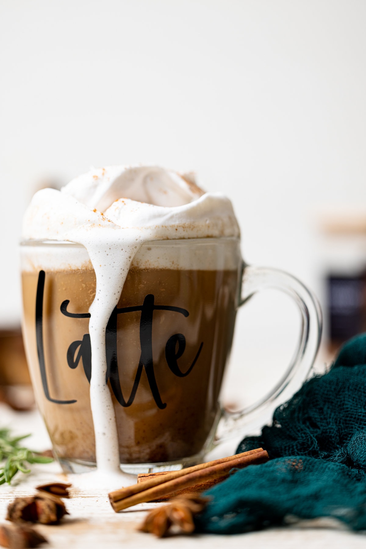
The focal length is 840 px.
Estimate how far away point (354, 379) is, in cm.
36.0
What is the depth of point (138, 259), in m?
0.344
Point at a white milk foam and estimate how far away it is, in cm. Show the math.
Location: (114, 247)
Opposite edges: (101, 474), (141, 166)
Span in the image = √((141 - 101)² + (474 - 166)²) = 311 px
Physical span ≈ 12.9 cm
Depth = focal length × physical span / span in the image = 840 × 12.9 / 311 = 34.8 cm
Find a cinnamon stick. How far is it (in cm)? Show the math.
Location: (183, 479)
Opposite edges: (111, 502), (266, 453)
Span in the image = √((266 - 111)² + (502 - 453)²) = 163 px
Physical span ≈ 6.2 cm
Depth = focal length × physical span / span in the image = 840 × 6.2 / 163 = 32.0 cm
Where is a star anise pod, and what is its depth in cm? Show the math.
Location: (174, 515)
Opposite edges: (141, 531), (208, 499)
Span in the image = √((208 - 141)² + (531 - 499)²) = 74 px
Physical span ≈ 2.6 cm
Depth = focal length × physical span / span in the image = 840 × 2.6 / 74 = 29.5 cm
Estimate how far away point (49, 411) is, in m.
0.376
